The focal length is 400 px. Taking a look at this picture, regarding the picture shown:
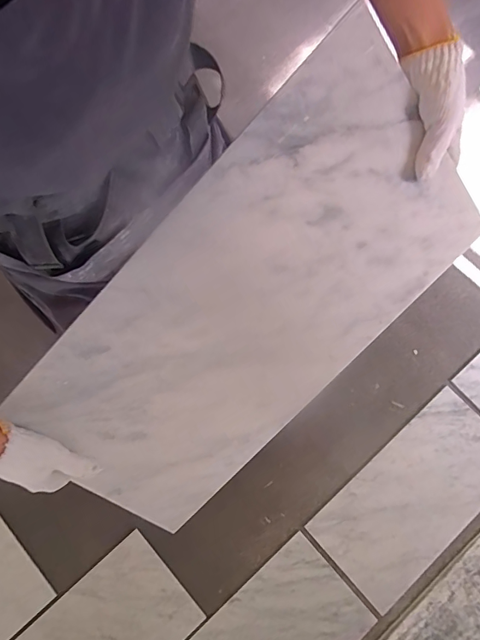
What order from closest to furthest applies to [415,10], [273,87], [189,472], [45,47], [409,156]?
1. [45,47]
2. [415,10]
3. [409,156]
4. [189,472]
5. [273,87]

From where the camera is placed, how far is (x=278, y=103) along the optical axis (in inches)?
17.23

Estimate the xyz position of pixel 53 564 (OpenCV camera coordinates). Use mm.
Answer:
(-536, 703, 1093)

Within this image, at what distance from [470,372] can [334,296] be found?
0.94m

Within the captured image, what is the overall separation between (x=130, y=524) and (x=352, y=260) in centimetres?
98.9

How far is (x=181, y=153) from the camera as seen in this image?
0.44 metres

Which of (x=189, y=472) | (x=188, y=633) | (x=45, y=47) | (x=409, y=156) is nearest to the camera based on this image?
(x=45, y=47)

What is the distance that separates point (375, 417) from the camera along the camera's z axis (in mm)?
1192

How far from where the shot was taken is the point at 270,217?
460 mm

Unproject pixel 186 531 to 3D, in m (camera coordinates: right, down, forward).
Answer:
(-0.158, 0.621, 1.124)

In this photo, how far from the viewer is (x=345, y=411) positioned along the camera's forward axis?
4.021ft

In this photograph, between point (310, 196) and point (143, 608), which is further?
point (143, 608)

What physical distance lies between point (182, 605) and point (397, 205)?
112.5 cm

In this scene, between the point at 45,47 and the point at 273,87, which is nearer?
the point at 45,47

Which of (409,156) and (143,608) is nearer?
(409,156)

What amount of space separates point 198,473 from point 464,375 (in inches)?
39.70

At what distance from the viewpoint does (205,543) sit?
112.3 cm

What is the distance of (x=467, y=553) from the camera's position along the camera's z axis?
3.563ft

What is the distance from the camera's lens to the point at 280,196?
1.497 ft

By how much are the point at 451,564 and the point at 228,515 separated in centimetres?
64.4

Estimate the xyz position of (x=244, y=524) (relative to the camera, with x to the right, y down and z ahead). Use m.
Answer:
(0.012, 0.613, 1.153)

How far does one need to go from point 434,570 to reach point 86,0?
1.36m

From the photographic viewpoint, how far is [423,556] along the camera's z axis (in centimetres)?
107.3
